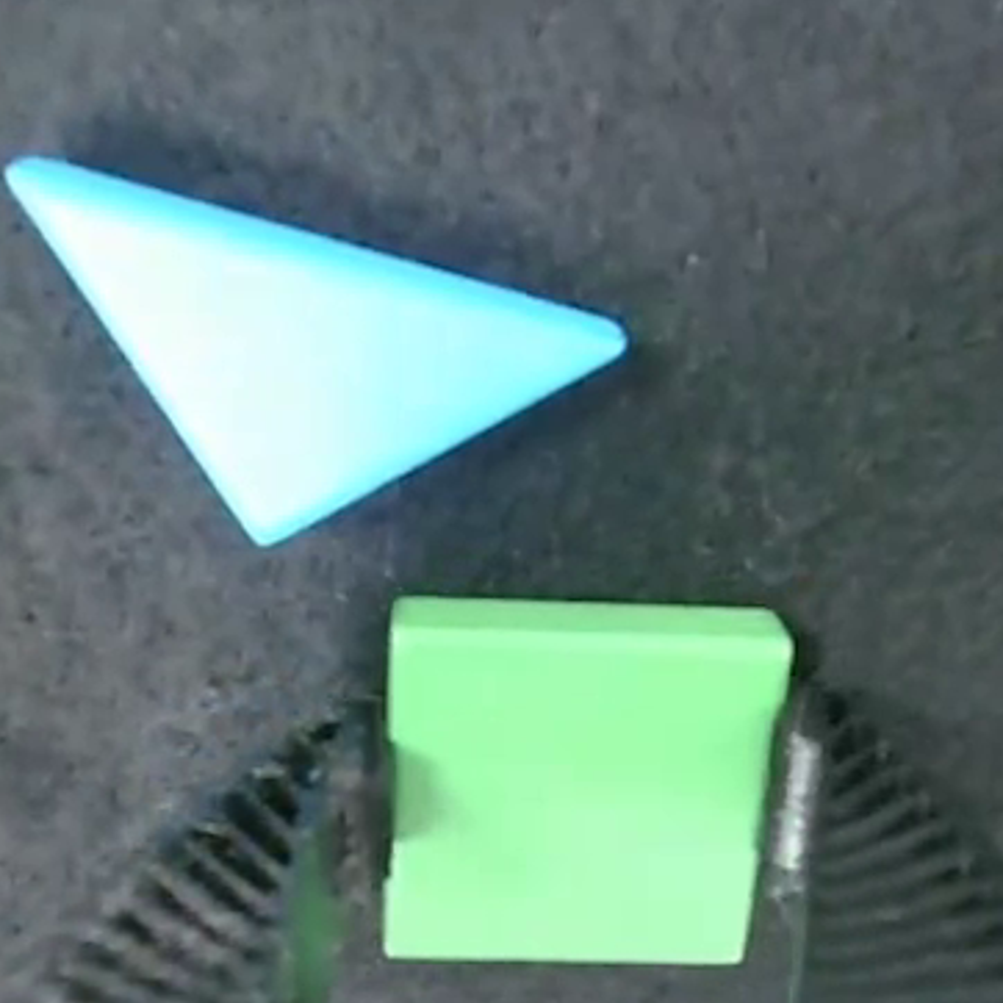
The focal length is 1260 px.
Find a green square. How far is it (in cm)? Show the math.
Position in the image: (583, 821)
Edges: (395, 777), (766, 789)
Span in the image = √((766 − 395)² + (789 − 777)²) = 371 px
Actual span ≈ 3.3 cm
Depth = focal length × actual span / span in the image = 1260 × 3.3 / 371 = 11.2 cm
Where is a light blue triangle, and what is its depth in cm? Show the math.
Position in the image: (308, 350)
Edges: (241, 522), (322, 236)
Span in the image = √((322 − 241)² + (522 − 236)²) = 297 px
Actual span ≈ 2.3 cm
Depth = focal length × actual span / span in the image = 1260 × 2.3 / 297 = 9.8 cm
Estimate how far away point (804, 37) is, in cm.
9.7
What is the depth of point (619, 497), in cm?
11.1
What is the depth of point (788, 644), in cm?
10.9
